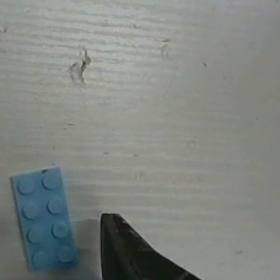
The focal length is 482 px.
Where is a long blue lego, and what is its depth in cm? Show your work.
Position in the image: (44, 220)
Opposite edges: (34, 170), (54, 269)
Apparent span = √((54 − 34)² + (269 − 170)²) = 101 px
Actual span ≈ 3.3 cm
Distance = focal length × actual span / apparent span = 482 × 3.3 / 101 = 15.7 cm
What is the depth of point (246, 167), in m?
0.166
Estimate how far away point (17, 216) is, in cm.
15.5
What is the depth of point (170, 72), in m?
0.161
